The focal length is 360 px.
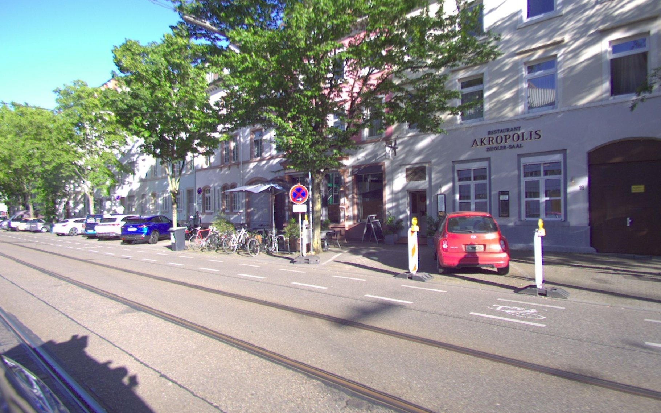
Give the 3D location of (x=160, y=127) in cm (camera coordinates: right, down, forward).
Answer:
(-861, -391, 1830)

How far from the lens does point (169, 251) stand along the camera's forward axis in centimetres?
1417

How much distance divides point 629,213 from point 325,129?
992 centimetres

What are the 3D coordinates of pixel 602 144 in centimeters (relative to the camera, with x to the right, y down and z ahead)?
(870, -192, 1172)

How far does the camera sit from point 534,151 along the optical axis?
1293 centimetres

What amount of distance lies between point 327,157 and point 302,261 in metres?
3.97

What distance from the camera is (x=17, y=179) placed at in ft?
143

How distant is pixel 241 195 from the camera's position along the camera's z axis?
23.9 metres

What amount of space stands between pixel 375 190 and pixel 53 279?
17.6m

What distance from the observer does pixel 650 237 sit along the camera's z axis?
11.1m

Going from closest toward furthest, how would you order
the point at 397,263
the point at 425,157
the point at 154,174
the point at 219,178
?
the point at 397,263, the point at 425,157, the point at 219,178, the point at 154,174

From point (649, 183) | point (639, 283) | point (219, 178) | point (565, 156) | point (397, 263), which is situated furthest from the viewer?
point (219, 178)

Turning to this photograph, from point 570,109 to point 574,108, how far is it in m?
0.09

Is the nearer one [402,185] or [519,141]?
[519,141]

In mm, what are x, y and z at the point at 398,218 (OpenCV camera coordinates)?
(3045, 514, 16320)

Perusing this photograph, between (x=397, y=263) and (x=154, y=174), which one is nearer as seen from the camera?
(x=397, y=263)

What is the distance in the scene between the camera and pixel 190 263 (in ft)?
34.2

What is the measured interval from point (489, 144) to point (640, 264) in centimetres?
651

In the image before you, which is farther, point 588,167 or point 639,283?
point 588,167

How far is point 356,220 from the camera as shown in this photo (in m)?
17.8

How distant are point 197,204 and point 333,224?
45.5ft

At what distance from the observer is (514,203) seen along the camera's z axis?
13.3 m

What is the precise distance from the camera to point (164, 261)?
35.7 ft
